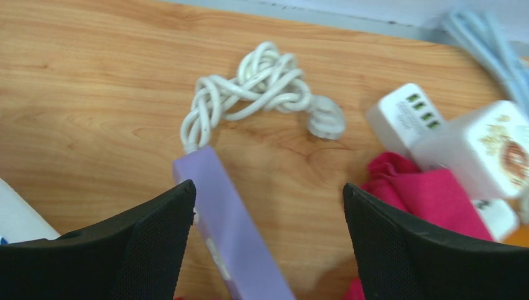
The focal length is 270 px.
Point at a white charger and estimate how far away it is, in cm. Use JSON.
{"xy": [405, 115], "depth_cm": 24.8}
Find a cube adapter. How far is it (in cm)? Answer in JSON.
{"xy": [486, 150], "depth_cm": 17.8}
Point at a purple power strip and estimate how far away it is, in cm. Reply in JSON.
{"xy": [231, 231], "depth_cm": 19.1}
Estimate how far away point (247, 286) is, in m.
0.18
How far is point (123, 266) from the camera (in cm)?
7.9
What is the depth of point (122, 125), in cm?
25.6
